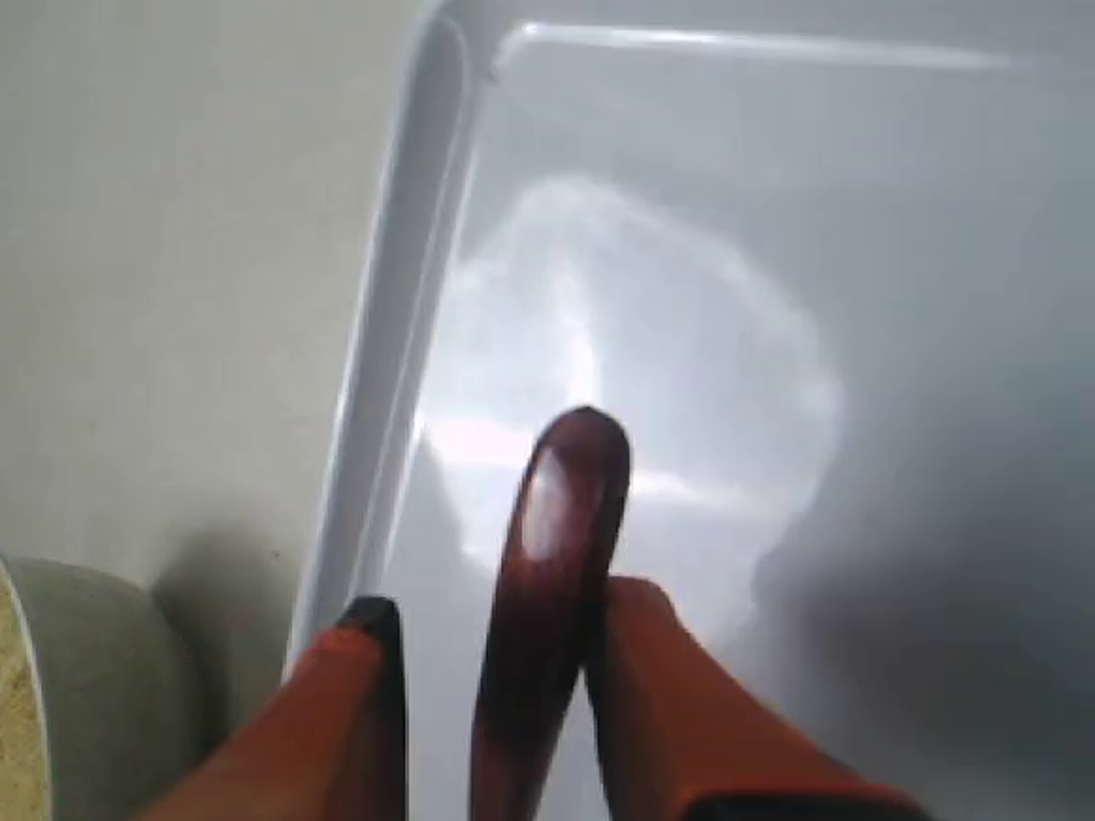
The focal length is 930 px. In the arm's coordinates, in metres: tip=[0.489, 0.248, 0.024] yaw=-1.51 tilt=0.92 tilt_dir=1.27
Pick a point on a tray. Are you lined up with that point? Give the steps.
Tray: pixel (783, 234)
Where the gripper would land if lowered vertically: (678, 624)
Gap right in the image ~ 0.017 m
Gap up in the image ~ 0.058 m
Image right, in the arm's axes = (cos(yaw), sin(yaw)) = (cos(-1.51), sin(-1.51)) = (0.061, -0.998)
Image up, in the arm's axes = (-sin(yaw), cos(yaw)) = (0.998, 0.061)
Move = gap right * image right + gap up * image up = 0.017 * (0.061, -0.998) + 0.058 * (0.998, 0.061) = (0.059, -0.013) m
New position = tip + move = (0.489, 0.248) + (0.059, -0.013) = (0.548, 0.235) m
Length of the move = sqrt(0.059**2 + (-0.013)**2) = 0.060 m
Lined up (within 0.02 m)? 0.060 >= 0.02, so no
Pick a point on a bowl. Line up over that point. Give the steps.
Bowl: pixel (112, 669)
Where the gripper would land if lowered vertically: (678, 624)
Gap right in the image ~ -0.166 m
Gap up in the image ~ -0.047 m
Image right, in the arm's axes = (cos(yaw), sin(yaw)) = (cos(-1.51), sin(-1.51)) = (0.061, -0.998)
Image up, in the arm's axes = (-sin(yaw), cos(yaw)) = (0.998, 0.061)
Move = gap right * image right + gap up * image up = -0.166 * (0.061, -0.998) + (-0.047) * (0.998, 0.061) = (-0.057, 0.163) m
New position = tip + move = (0.489, 0.248) + (-0.057, 0.163) = (0.432, 0.411) m
Length of the move = sqrt((-0.057)**2 + 0.163**2) = 0.173 m
Already lined up (within 0.02 m)? 0.173 >= 0.02, so no
